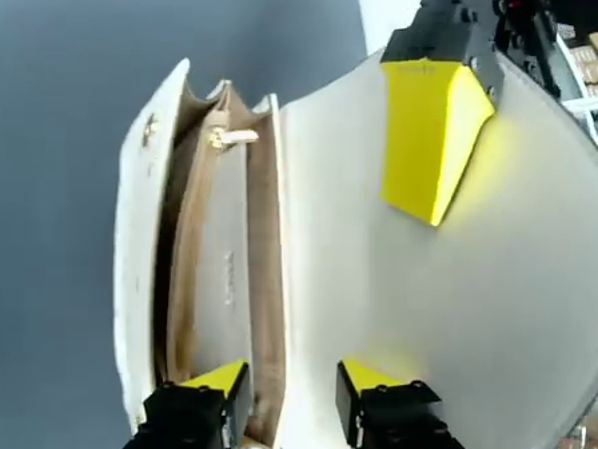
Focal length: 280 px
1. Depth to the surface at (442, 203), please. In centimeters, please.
I'd say 6.5 cm.
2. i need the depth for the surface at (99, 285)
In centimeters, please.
Around 17.2 cm.
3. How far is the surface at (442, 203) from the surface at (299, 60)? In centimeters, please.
roughly 31.4 cm
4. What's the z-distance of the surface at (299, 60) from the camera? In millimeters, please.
It's 308 mm away.
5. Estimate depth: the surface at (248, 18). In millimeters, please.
It's about 273 mm away.
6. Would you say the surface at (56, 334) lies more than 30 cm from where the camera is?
nope
